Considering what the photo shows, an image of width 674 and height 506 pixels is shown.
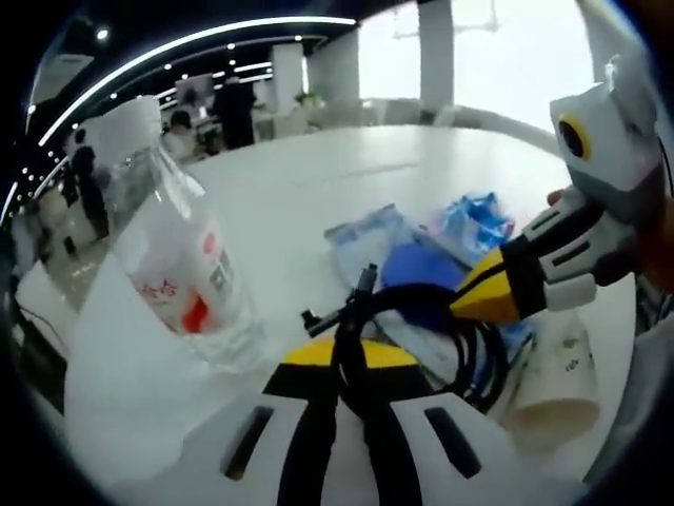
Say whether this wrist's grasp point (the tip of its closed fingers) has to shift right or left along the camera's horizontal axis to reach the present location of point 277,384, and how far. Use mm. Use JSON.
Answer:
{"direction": "left", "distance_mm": 22}

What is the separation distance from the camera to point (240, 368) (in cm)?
13.5

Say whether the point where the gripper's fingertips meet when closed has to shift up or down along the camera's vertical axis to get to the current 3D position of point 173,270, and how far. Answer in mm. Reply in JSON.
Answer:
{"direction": "up", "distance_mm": 41}

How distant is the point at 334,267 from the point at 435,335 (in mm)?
119

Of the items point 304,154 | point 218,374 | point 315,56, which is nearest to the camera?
point 218,374

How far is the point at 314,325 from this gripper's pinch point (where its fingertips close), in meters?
0.021

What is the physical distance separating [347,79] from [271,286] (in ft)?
17.107

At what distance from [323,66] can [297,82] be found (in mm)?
911

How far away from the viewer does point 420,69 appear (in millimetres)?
2283

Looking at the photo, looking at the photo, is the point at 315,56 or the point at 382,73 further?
the point at 315,56

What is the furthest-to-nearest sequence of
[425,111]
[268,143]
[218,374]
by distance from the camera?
[425,111]
[268,143]
[218,374]

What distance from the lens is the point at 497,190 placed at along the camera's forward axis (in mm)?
379

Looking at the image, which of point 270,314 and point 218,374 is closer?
point 218,374

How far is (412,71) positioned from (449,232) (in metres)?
3.583

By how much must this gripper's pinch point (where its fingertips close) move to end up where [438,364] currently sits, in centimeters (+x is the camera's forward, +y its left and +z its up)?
(0.8, -6.8, -3.2)

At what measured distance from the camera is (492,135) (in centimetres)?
117.2

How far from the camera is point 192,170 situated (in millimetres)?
656

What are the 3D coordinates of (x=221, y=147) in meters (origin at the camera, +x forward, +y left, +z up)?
(2.083, 1.415, 1.143)

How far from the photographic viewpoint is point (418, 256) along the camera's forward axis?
0.216m

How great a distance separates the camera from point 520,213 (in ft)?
1.001

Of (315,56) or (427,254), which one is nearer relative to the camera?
(427,254)

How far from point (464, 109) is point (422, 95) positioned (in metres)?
0.771

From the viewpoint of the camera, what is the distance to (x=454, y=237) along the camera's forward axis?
0.208 meters

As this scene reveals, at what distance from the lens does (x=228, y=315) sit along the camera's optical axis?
0.102 metres

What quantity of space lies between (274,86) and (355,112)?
383.8 cm

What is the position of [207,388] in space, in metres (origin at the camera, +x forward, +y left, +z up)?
(0.121, 0.105, -0.107)

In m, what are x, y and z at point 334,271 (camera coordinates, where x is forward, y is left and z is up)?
(0.220, 0.011, -0.024)
